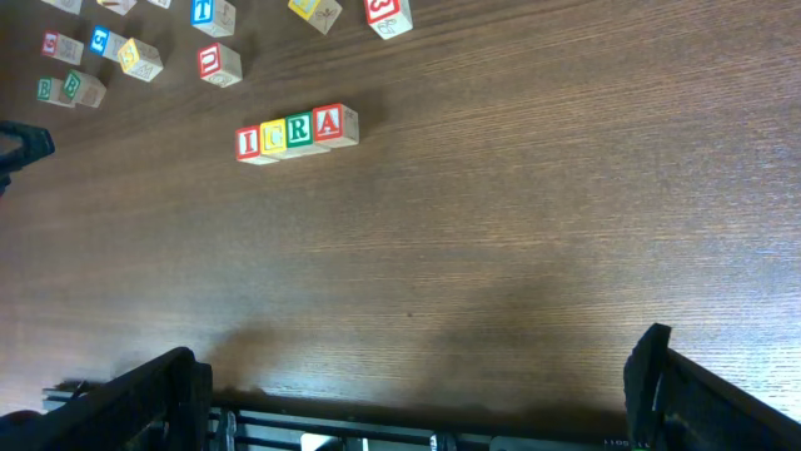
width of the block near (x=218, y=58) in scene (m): 0.042
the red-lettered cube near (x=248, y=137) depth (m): 0.393
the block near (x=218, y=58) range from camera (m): 0.409
